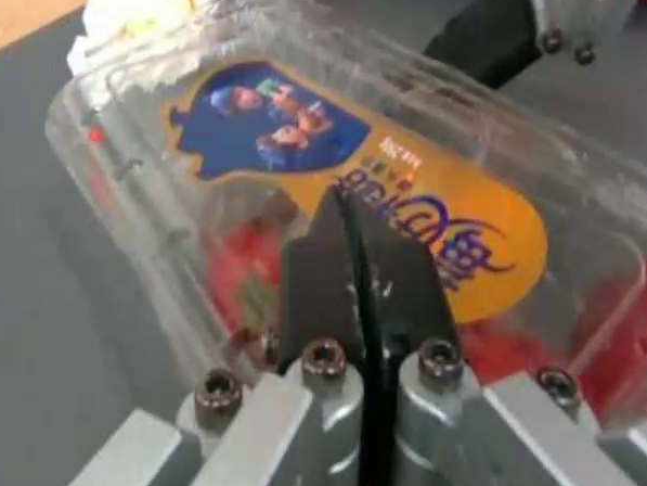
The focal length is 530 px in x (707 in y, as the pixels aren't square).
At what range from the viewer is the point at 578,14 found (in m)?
0.152

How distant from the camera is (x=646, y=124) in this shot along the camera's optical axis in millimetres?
208

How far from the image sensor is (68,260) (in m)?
0.188

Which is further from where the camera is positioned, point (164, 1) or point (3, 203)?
point (164, 1)

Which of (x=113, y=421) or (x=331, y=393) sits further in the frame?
(x=113, y=421)

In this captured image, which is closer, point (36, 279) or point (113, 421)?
point (113, 421)

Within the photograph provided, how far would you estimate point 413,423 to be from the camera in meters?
0.091

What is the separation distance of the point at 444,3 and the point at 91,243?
20.9 centimetres

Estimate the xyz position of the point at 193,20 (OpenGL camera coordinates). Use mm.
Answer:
(-68, 87, -270)

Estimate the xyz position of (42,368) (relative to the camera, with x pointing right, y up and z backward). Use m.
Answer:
(-0.086, -0.029, -0.157)

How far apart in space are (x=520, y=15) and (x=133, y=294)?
0.143m

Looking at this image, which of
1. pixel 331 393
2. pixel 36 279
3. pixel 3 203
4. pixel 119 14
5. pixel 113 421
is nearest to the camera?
pixel 331 393

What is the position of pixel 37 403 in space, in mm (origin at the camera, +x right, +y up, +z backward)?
(-84, -35, -150)

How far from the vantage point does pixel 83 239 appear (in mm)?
196

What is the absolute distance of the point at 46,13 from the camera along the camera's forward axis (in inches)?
14.31

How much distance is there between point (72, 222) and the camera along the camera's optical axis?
0.203 m

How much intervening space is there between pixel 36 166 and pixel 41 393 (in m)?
0.107

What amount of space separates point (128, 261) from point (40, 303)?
31 mm

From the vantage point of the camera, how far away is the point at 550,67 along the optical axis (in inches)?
9.45

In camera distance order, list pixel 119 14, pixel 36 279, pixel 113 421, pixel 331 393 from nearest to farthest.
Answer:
pixel 331 393
pixel 113 421
pixel 36 279
pixel 119 14

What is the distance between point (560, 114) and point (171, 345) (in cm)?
16.5

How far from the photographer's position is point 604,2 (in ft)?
0.485
